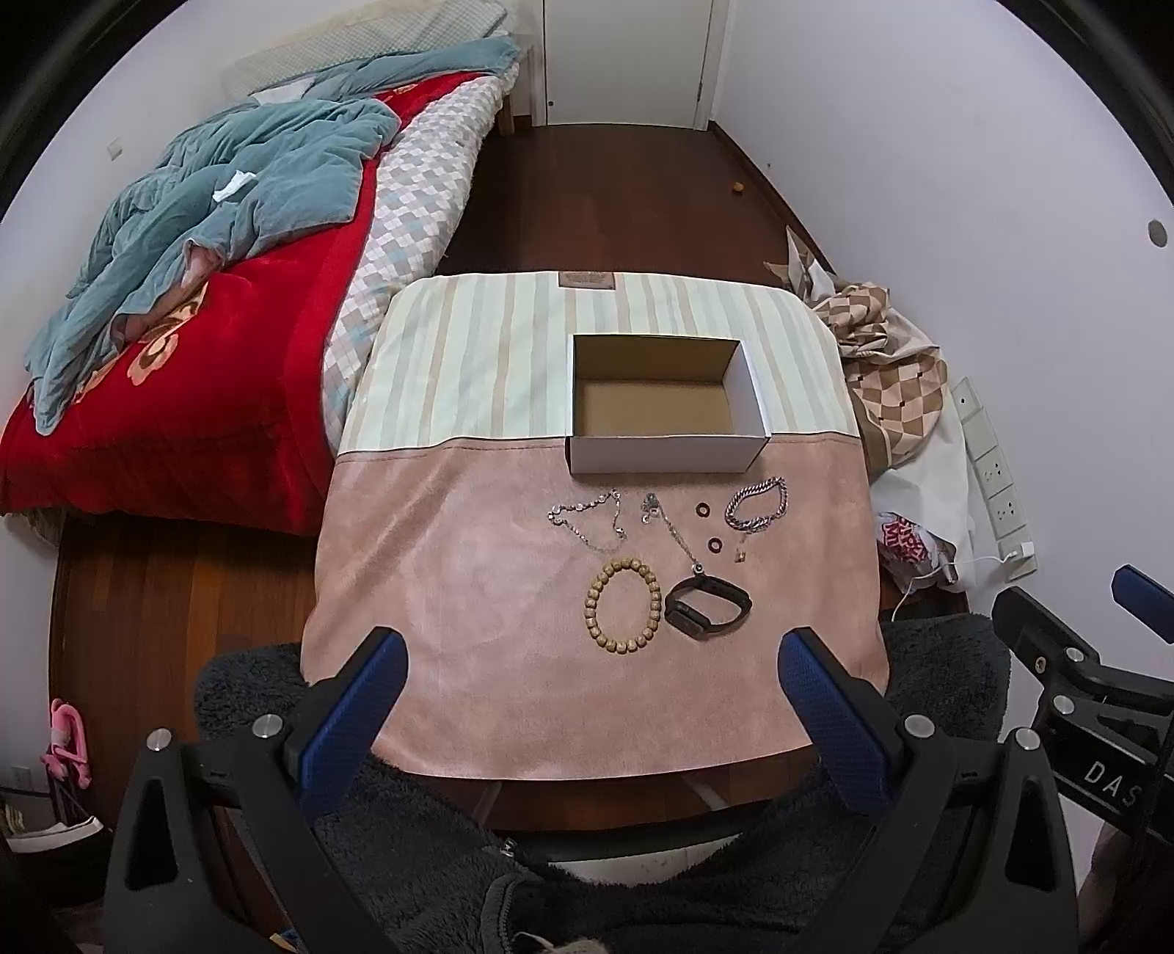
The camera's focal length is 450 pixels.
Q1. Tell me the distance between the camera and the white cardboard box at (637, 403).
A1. Approximately 471 mm

